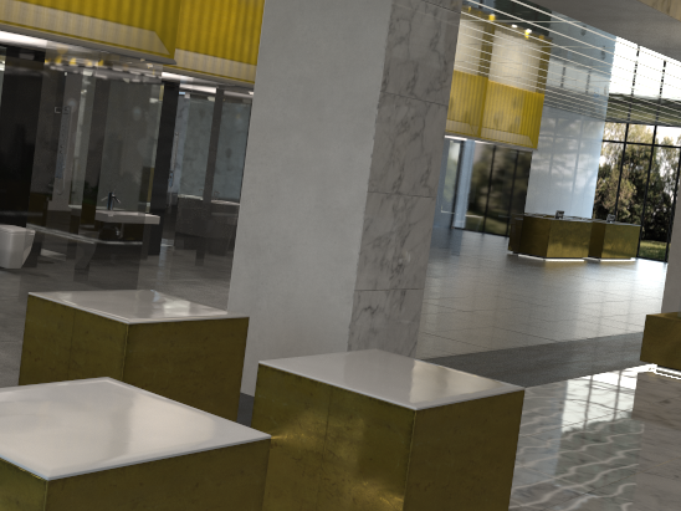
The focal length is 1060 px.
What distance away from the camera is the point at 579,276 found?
34438 millimetres

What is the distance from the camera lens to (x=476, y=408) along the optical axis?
7.54m

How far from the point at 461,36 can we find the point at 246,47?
6.89 m

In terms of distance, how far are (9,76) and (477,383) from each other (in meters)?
12.5

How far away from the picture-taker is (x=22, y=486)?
177 inches

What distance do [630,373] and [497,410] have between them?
970cm

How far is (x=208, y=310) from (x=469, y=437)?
2953 mm

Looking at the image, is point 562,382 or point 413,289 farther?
point 562,382

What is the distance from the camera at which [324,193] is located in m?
11.0

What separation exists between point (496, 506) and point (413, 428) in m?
1.50

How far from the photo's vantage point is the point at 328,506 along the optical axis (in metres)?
7.24

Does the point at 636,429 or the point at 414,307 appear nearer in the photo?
the point at 414,307

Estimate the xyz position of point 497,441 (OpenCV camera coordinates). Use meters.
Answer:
(1.07, 1.31, 7.88)

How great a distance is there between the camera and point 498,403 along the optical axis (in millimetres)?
7804

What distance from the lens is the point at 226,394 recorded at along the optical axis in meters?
9.48

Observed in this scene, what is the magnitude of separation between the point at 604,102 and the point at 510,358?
25534 mm

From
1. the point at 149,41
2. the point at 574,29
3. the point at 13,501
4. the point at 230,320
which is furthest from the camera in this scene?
the point at 574,29

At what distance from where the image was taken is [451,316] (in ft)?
67.6

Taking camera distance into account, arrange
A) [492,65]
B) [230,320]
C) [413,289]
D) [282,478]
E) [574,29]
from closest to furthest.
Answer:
[282,478] < [230,320] < [413,289] < [574,29] < [492,65]

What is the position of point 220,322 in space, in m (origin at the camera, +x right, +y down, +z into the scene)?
(-1.06, 0.59, 9.26)

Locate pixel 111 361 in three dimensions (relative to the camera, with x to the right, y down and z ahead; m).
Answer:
(-1.85, 0.86, 8.43)

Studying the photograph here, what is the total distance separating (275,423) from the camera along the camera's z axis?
7493 mm

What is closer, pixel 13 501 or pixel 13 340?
pixel 13 501
